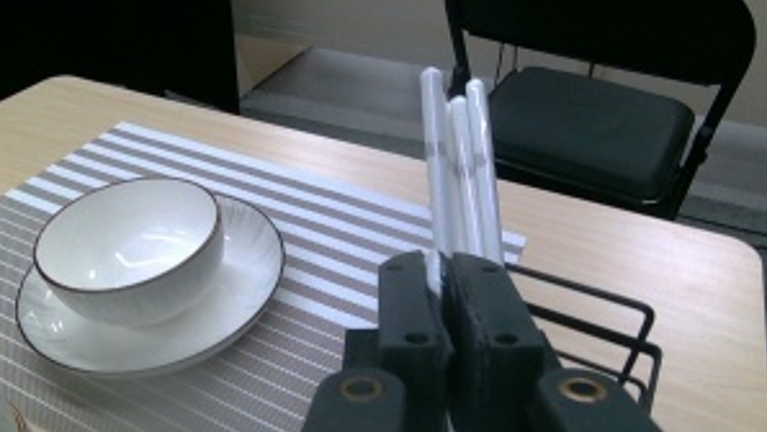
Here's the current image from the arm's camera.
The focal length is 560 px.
How far apart, point to point, are the bowl seen at (129, 248) and the white plate seen at (91, 348) (inches)? Answer in a sentence.
Answer:
distance from the bowl seen at (129, 248) to the white plate seen at (91, 348) is roughly 2.9 inches
Looking at the picture, what's the actual width of the bowl seen at (129, 248) (inches)? Answer in a sentence.
Answer:
The estimated width of the bowl seen at (129, 248) is 4.5 inches.
Depth of the white plate seen at (91, 348) from the viewer (inches)? Answer in a sentence.
Answer:
The depth of the white plate seen at (91, 348) is 14.5 inches.
